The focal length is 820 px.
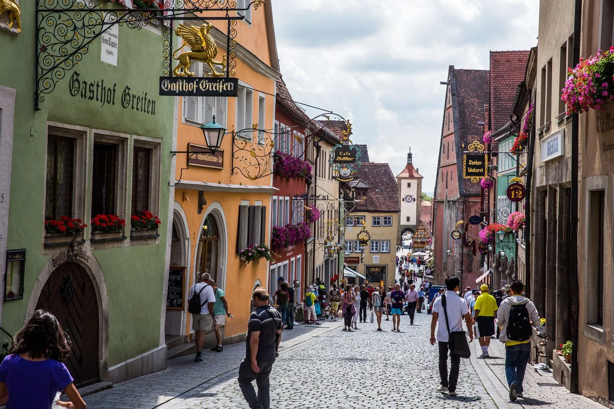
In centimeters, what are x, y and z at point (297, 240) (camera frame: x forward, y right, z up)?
(2930, -35, -130)

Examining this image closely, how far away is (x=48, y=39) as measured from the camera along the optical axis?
9.24 m

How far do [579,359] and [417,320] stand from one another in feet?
79.3

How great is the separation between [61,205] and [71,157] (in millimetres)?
664

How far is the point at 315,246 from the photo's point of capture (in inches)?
1542

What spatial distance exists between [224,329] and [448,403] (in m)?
10.6

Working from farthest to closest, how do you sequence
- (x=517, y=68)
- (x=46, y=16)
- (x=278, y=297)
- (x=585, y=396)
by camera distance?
(x=517, y=68) > (x=278, y=297) > (x=585, y=396) > (x=46, y=16)

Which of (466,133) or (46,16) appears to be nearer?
(46,16)

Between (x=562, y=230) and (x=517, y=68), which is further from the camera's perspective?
(x=517, y=68)

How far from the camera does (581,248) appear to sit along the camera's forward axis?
1141 centimetres

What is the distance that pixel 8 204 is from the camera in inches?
339

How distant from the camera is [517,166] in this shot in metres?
30.1

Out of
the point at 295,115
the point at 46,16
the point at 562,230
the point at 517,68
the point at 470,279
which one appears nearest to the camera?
the point at 46,16

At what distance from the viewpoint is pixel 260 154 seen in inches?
893

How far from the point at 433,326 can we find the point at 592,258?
7.56 ft

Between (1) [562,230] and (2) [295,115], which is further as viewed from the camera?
(2) [295,115]

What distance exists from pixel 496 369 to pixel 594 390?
3.83 m

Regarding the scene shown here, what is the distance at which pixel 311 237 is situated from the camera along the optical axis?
123ft

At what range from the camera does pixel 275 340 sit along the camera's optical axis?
8.98 metres

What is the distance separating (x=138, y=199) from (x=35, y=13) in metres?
4.46

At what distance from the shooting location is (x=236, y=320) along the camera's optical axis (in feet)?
68.8

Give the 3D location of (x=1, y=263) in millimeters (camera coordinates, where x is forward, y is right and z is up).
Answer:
(8539, -3203, -615)

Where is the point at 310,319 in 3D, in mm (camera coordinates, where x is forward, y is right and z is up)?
(29578, 141, -4164)
